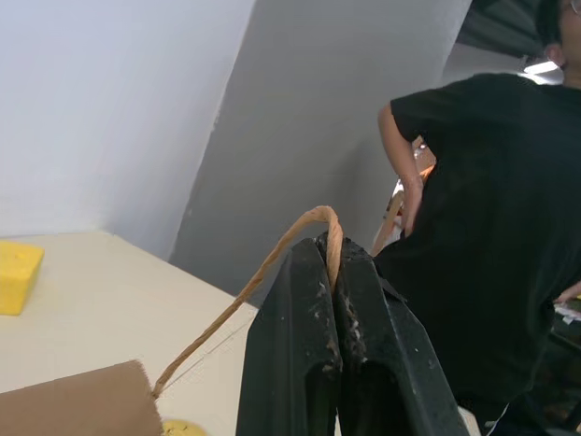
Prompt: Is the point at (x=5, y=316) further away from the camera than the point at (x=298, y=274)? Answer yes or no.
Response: yes

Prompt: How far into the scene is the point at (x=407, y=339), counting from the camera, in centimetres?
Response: 6.4 cm

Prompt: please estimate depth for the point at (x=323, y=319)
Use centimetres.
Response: 6.4 cm

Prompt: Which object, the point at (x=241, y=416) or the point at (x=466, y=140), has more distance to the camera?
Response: the point at (x=466, y=140)

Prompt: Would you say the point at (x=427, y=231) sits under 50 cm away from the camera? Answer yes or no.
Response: no

